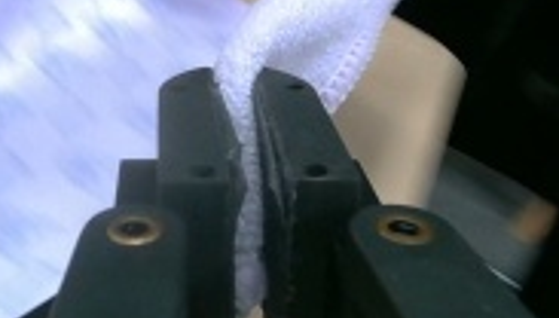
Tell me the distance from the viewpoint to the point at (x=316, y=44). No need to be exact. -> 0.14 m
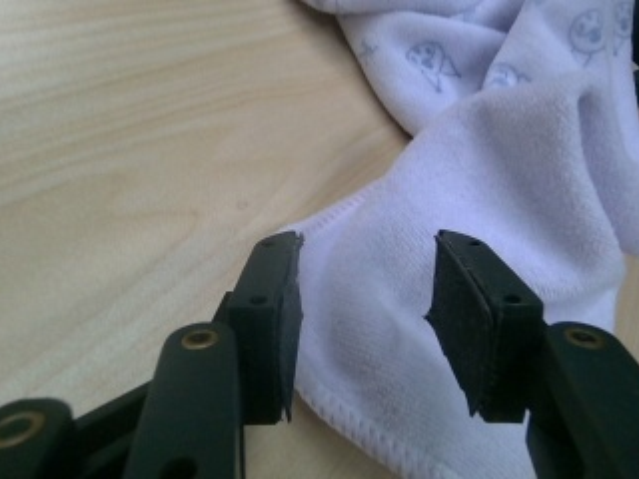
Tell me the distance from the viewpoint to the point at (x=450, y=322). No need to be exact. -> 0.09 m
